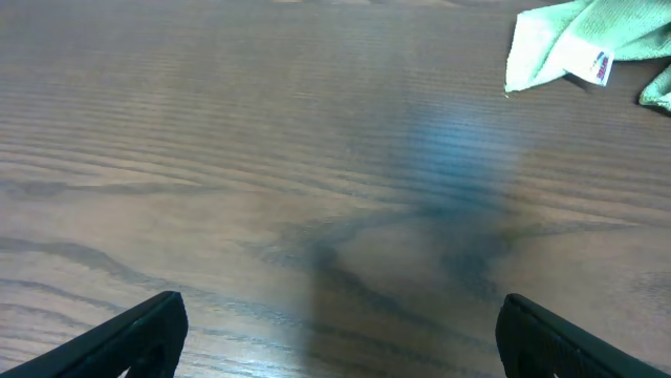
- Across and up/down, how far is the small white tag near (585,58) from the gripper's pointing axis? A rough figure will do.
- right by 18cm; up by 5cm
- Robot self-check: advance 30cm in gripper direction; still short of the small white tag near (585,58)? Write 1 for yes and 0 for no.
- 0
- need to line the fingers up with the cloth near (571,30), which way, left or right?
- right
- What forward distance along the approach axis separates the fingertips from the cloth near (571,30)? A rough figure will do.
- 21cm
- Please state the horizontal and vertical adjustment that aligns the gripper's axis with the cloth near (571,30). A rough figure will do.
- right by 18cm; up by 7cm
